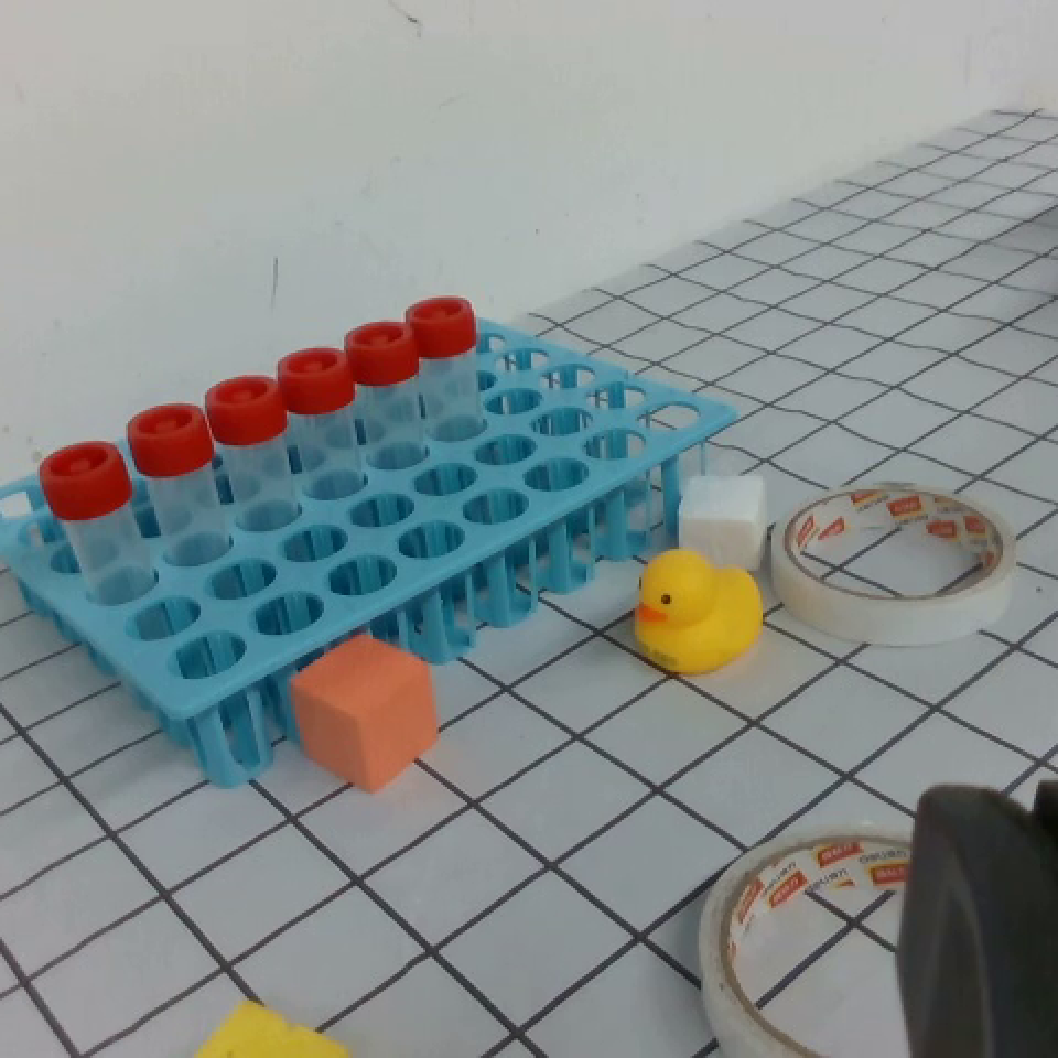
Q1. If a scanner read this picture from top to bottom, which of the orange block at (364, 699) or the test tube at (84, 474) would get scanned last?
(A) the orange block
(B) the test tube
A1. A

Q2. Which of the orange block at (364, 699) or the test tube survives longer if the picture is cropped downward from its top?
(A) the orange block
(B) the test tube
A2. A

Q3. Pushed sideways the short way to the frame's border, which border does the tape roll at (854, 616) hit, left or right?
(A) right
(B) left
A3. A

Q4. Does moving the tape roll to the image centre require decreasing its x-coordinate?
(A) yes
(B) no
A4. A

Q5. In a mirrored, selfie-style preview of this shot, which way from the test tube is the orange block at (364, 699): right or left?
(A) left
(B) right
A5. A

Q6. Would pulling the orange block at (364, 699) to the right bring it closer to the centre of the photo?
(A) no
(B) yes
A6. B

